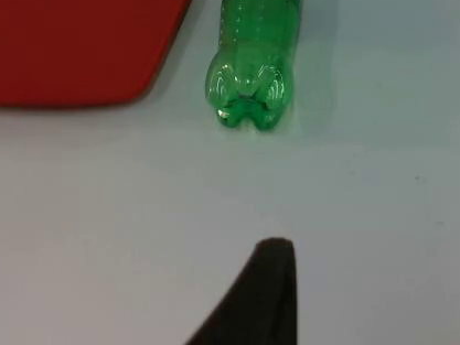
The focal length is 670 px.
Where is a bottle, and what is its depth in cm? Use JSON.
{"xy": [249, 75], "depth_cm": 46.2}
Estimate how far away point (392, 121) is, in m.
0.494
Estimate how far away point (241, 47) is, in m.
0.477
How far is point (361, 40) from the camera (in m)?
0.549
